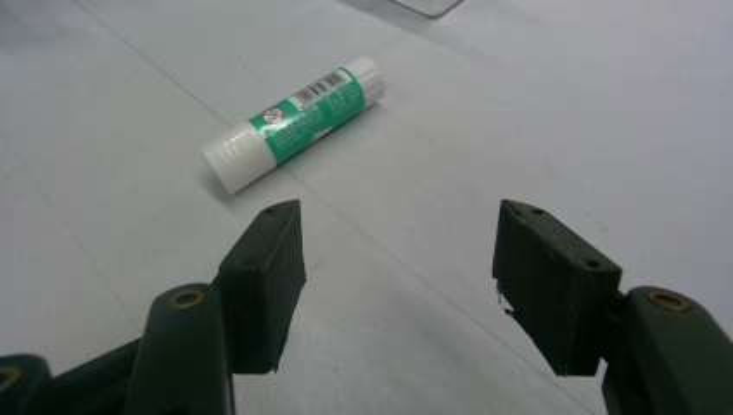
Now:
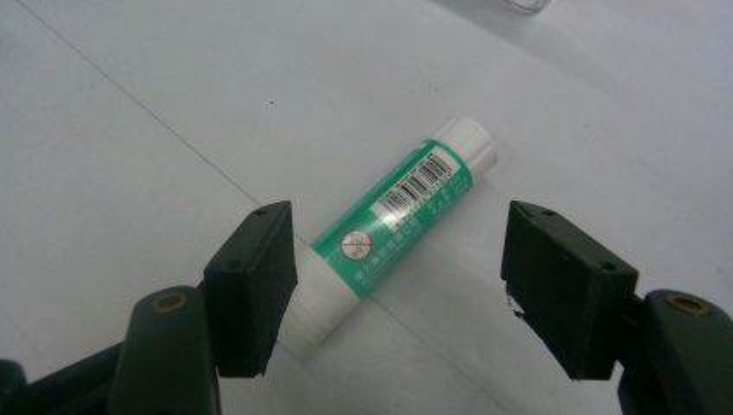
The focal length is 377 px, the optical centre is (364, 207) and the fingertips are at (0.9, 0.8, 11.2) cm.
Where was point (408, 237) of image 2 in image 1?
[311, 117]
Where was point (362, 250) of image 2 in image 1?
[276, 118]
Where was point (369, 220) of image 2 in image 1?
[284, 104]
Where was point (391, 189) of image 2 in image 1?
[304, 89]
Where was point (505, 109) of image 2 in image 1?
[405, 70]
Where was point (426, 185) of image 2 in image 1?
[326, 87]
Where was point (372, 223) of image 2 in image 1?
[286, 105]
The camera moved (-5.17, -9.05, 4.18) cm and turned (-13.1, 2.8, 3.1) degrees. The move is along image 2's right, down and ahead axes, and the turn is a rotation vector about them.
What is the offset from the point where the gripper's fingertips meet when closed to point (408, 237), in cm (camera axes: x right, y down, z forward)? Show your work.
Same point in image 1: (311, 117)
Lens distortion: small
With the camera's turn undone = (311, 117) rotated by (13.1, -2.8, -3.1) degrees = (279, 21)
Parallax in y = 21 - 237 = -216 px
Pixels from centre = 21 - 207 = -186 px
Depth = (focal length × move down - pixels from centre × move ahead) / parallax = (377 × (-9.05) - (-186) × 4.18) / (-216) = (-3411.85 - (-777.48)) / (-216) = -2634.37 / (-216) = 12.2 cm
Right of the camera = (x - centre x) × depth / focal length = (408 - 364) × 12.2 / 377 = 1.4 cm
Down from the camera = (y - centre y) × depth / focal length = (237 - 207) × 12.2 / 377 = 1.0 cm
Offset = (right, down, depth) - fingertips = (1.4, 1.0, 12.2) - (0.9, 0.8, 11.2) = (0.5, 0.2, 1.0) cm
Between the fingers? maybe
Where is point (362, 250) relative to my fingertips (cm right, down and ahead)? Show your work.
Same point in image 1: (276, 118)
Lens distortion: small
With the camera's turn undone = (276, 118) rotated by (13.1, -2.8, -3.1) degrees = (240, 24)
Parallax in y = 24 - 250 = -226 px
Pixels from centre = 24 - 207 = -183 px
Depth = (focal length × move down - pixels from centre × move ahead) / parallax = (377 × (-9.05) - (-183) × 4.18) / (-226) = (-3411.85 - (-764.94)) / (-226) = -2646.91 / (-226) = 11.7 cm
Right of the camera = (x - centre x) × depth / focal length = (362 - 364) × 11.7 / 377 = -0.1 cm
Down from the camera = (y - centre y) × depth / focal length = (250 - 207) × 11.7 / 377 = 1.3 cm
Offset = (right, down, depth) - fingertips = (-0.1, 1.3, 11.7) - (0.9, 0.8, 11.2) = (-1.0, 0.5, 0.5) cm
Between the fingers? yes
